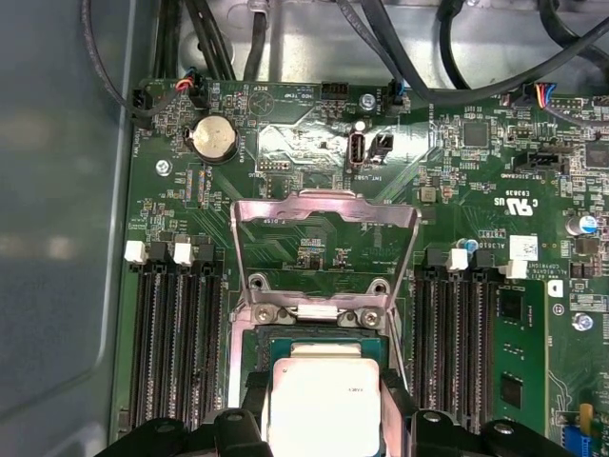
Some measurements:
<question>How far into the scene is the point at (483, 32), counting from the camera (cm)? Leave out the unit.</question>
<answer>19.6</answer>
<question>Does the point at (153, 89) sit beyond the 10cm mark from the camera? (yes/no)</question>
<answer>yes</answer>
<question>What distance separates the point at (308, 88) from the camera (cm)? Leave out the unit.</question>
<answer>18.0</answer>
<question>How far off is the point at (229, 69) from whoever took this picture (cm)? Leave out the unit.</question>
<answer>19.3</answer>
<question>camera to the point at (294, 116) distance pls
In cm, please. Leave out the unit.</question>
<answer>17.9</answer>
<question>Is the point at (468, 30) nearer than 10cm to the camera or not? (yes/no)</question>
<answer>no</answer>
